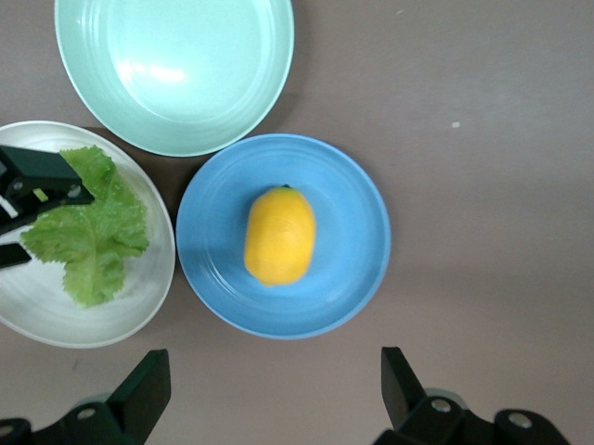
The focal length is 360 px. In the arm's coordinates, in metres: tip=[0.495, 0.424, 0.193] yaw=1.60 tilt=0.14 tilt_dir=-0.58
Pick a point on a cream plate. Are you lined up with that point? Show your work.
Cream plate: pixel (56, 320)
Where the gripper would land: (297, 258)
Offset right in the image ≈ -0.254 m
Offset up in the image ≈ -0.083 m
Image right, in the arm's axes = (cos(yaw), sin(yaw)) = (cos(1.60), sin(1.60)) = (-0.029, 1.000)
Image up, in the arm's axes = (-sin(yaw), cos(yaw)) = (-1.000, -0.029)
Move = offset right × image right + offset up × image up = -0.254 × (-0.029, 1.000) + (-0.083) × (-1.000, -0.029) = (0.090, -0.252) m
Goal = tip + move = (0.495, 0.424) + (0.090, -0.252) = (0.585, 0.172) m
Length of the move = √(0.090² + (-0.252)²) = 0.268 m
Lined up (within 0.02 m)? 0.268 ≥ 0.02, so no
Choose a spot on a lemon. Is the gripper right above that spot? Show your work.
Lemon: pixel (278, 235)
Where the gripper would land: (297, 258)
Offset right in the image ≈ -0.015 m
Offset up in the image ≈ 0.020 m
Image right, in the arm's axes = (cos(yaw), sin(yaw)) = (cos(1.60), sin(1.60)) = (-0.029, 1.000)
Image up, in the arm's axes = (-sin(yaw), cos(yaw)) = (-1.000, -0.029)
Move = offset right × image right + offset up × image up = -0.015 × (-0.029, 1.000) + 0.020 × (-1.000, -0.029) = (-0.020, -0.016) m
Goal = tip + move = (0.495, 0.424) + (-0.020, -0.016) = (0.475, 0.408) m
Length of the move = √((-0.020)² + (-0.016)²) = 0.026 m
Lined up (within 0.02 m)? 0.026 ≥ 0.02, so no
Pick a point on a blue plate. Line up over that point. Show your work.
Blue plate: pixel (356, 233)
Where the gripper would land: (297, 258)
Offset right in the image ≈ 0.051 m
Offset up in the image ≈ 0.009 m
Image right, in the arm's axes = (cos(yaw), sin(yaw)) = (cos(1.60), sin(1.60)) = (-0.029, 1.000)
Image up, in the arm's axes = (-sin(yaw), cos(yaw)) = (-1.000, -0.029)
Move = offset right × image right + offset up × image up = 0.051 × (-0.029, 1.000) + 0.009 × (-1.000, -0.029) = (-0.010, 0.051) m
Goal = tip + move = (0.495, 0.424) + (-0.010, 0.051) = (0.485, 0.475) m
Length of the move = √((-0.010)² + 0.051²) = 0.052 m
Lined up already (within 0.02 m)? 0.052 ≥ 0.02, so no
